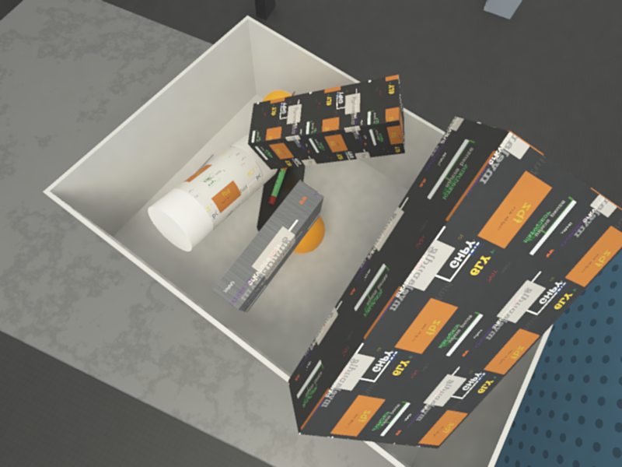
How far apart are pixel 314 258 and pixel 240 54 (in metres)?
0.37

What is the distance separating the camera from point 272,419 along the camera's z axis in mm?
507

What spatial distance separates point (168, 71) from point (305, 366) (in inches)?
26.39

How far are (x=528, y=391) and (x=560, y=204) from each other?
2.507 ft

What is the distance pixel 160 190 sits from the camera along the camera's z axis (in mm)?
620

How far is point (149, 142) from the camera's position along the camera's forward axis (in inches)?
20.79

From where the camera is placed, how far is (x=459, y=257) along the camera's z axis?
0.26 m

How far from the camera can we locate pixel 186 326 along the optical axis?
54.4 centimetres

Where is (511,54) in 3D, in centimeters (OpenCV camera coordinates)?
(103.9, -92.6, 178.2)

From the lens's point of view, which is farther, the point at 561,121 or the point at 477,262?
the point at 561,121

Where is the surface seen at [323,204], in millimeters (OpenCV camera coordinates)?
(24, -54, 632)

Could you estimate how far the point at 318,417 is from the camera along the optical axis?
0.31 metres

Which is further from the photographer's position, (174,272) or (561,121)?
(561,121)

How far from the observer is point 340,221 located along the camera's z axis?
2.042ft

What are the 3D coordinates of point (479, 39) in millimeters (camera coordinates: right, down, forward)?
(885, -1020, 1806)

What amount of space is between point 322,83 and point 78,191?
0.40 metres

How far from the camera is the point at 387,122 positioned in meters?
0.40

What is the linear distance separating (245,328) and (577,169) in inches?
67.45

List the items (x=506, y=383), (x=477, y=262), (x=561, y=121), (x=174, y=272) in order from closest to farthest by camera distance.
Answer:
(x=477, y=262) → (x=506, y=383) → (x=174, y=272) → (x=561, y=121)

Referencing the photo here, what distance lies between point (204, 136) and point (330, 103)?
0.31 metres

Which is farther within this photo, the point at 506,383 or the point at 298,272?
the point at 298,272

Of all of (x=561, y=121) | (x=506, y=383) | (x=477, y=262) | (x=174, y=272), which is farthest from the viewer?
(x=561, y=121)

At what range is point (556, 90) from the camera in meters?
1.72
